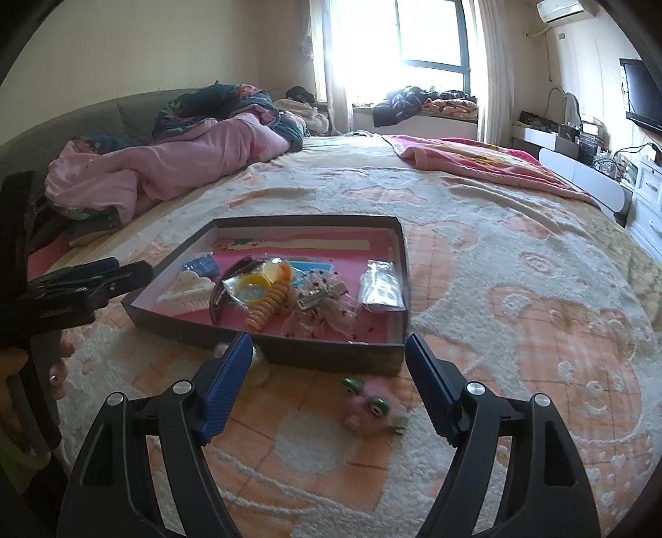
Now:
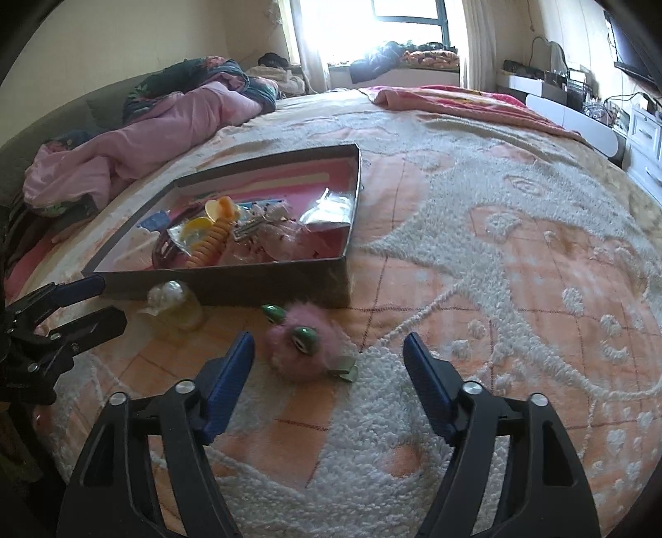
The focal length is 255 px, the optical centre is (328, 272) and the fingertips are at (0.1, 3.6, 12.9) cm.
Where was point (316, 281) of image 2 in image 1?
[380, 359]
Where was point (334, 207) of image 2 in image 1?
[386, 287]
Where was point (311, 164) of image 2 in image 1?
[353, 229]
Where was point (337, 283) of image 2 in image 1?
[395, 360]
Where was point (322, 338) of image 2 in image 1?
[391, 405]
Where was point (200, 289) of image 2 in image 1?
[278, 356]
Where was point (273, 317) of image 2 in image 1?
[353, 389]
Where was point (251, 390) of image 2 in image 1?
[326, 441]
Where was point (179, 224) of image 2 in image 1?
[233, 276]
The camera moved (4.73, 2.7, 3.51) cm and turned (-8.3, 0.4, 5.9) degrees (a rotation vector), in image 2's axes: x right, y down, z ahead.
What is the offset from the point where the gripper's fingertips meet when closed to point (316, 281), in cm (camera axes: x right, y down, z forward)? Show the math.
In image 1: (380, 359)
Lens distortion: small
Without the rotation = (380, 359) rotated by (8.3, -0.4, -5.9) degrees = (383, 314)
Shift in x = 383 - 316 = 67 px
Pixels from centre = 383 - 328 = 55 px
Depth = (focal length · move right - pixels from centre · move ahead) / shift = (255 · 4.73 - 55 · 3.51) / 67 = (1206.15 - 193.05) / 67 = 1013.1 / 67 = 15.1 cm
Right of the camera = (x - centre x) · depth / focal length = (316 - 328) · 15.1 / 255 = -0.7 cm
Down from the camera = (y - centre y) · depth / focal length = (281 - 272) · 15.1 / 255 = 0.5 cm
Offset = (right, down, depth) - fingertips = (-0.7, 0.5, 15.1) - (0.1, 3.6, 12.9) = (-0.8, -3.1, 2.2) cm
Would closing now pinch that exact spot? no
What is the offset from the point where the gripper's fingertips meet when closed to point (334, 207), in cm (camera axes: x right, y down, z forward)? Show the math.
In image 1: (386, 287)
Lens distortion: small
Without the rotation = (386, 287) rotated by (8.3, -0.4, -5.9) degrees = (384, 244)
Shift in x = 384 - 334 = 50 px
Pixels from centre = 384 - 328 = 56 px
Depth = (focal length · move right - pixels from centre · move ahead) / shift = (255 · 4.73 - 56 · 3.51) / 50 = (1206.15 - 196.56) / 50 = 1009.59 / 50 = 20.2 cm
Right of the camera ≈ 0.5 cm
Down from the camera ≈ -5.3 cm
Offset = (right, down, depth) - fingertips = (0.5, -5.3, 20.2) - (0.1, 3.6, 12.9) = (0.4, -8.9, 7.3) cm
Would closing now pinch that exact spot? no
